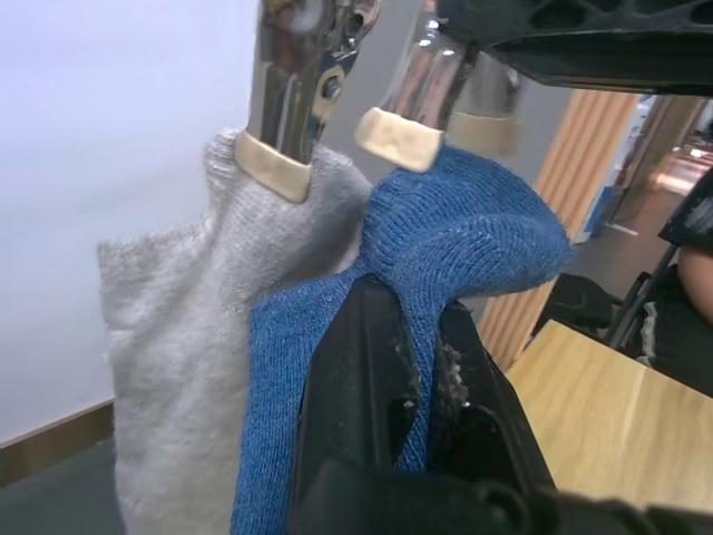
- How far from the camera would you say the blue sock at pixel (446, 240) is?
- Its depth is about 3.2 inches.
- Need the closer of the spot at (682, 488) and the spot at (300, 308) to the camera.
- the spot at (300, 308)
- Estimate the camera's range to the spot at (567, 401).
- 15.0 inches or so.
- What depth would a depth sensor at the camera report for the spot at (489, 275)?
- About 3.3 inches from the camera.
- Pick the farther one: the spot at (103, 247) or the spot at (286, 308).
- The farther one is the spot at (103, 247).
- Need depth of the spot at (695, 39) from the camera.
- The depth is 2.6 inches.
